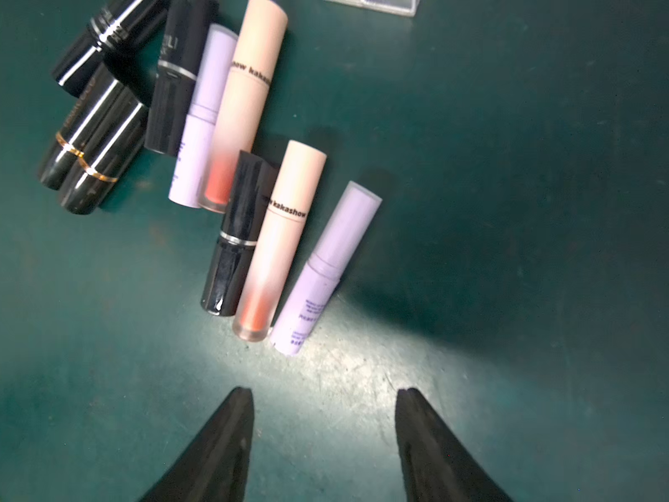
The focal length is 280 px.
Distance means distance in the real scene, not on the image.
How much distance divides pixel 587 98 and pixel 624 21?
27 millimetres

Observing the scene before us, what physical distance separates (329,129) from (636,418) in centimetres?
17.0

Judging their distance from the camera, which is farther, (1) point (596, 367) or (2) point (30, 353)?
(2) point (30, 353)

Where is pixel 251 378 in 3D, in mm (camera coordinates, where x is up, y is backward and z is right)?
(-67, -158, -47)

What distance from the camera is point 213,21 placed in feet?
0.437

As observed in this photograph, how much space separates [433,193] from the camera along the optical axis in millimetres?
129

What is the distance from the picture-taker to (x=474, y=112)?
0.401ft

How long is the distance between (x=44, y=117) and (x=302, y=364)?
22.9 cm

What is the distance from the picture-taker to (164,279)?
16.6 cm

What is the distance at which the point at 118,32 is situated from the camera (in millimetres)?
142

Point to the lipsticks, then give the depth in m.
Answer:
(289, 225), 0.130 m

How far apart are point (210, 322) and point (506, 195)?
6.36 inches

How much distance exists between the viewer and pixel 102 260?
0.176m

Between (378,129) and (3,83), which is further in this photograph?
(3,83)

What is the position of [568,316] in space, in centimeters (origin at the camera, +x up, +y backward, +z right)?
(-2.5, -12.2, 9.5)

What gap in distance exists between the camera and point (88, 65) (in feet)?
0.480

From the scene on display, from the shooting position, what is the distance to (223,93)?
134mm

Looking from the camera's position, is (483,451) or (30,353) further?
(30,353)
